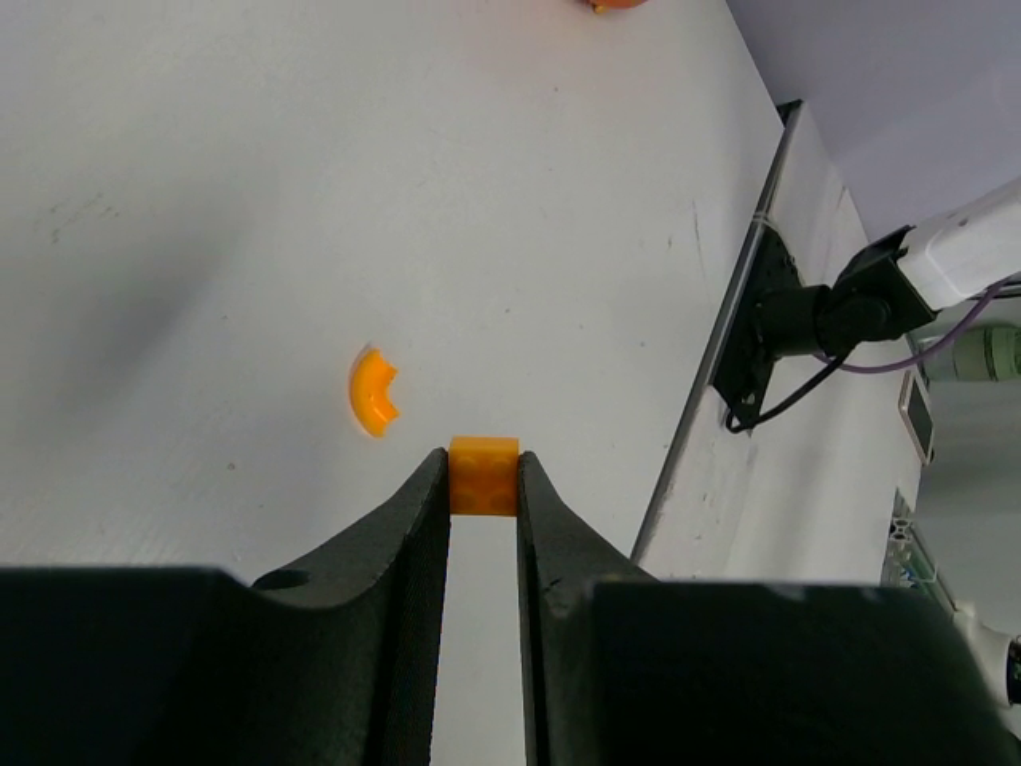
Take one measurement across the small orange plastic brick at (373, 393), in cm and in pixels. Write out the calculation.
Actual size: about 4.4 cm
Edges: (371, 348), (375, 436)
Size in the image = sqrt((375 - 371)^2 + (436 - 348)^2) = 88 px
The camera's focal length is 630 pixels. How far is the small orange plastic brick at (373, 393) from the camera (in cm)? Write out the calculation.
Depth = focal length * actual size / size in the image = 630 * 4.4 / 88 = 31.5 cm
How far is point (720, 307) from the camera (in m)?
0.559
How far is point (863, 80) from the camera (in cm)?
65.2
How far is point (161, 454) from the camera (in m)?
0.251
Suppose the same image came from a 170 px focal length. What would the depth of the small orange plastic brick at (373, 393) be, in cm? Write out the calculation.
Depth = focal length * actual size / size in the image = 170 * 4.4 / 88 = 8.5 cm
